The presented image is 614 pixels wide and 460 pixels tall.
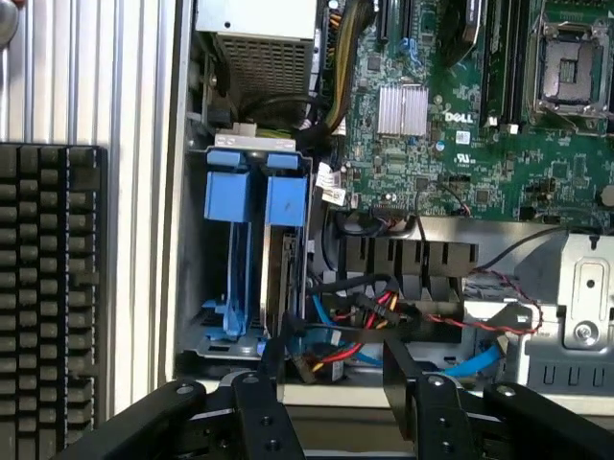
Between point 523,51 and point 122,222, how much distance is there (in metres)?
0.41

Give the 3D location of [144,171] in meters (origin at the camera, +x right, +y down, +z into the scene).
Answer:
(-0.157, -0.061, 0.364)

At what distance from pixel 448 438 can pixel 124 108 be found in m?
0.39

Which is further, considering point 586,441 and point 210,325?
point 210,325

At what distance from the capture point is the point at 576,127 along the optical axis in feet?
1.16

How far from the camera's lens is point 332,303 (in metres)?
0.26

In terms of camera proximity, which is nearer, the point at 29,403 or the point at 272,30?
the point at 272,30

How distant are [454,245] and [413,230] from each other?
0.277ft

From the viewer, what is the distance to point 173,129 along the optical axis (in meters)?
0.19

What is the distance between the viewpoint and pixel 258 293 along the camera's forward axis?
266mm

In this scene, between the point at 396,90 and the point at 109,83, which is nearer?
the point at 396,90

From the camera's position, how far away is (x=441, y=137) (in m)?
0.35

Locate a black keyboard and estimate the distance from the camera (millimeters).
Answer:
(48, 287), 327 millimeters

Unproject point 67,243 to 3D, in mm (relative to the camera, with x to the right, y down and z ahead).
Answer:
(-209, 8, 328)

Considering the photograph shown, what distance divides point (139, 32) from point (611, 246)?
44.4 centimetres

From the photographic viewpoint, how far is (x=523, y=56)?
344 millimetres

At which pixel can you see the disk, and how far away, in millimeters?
(288, 273), 217 millimeters

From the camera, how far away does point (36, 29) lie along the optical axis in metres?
0.35

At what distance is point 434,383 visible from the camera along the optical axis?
0.10 meters
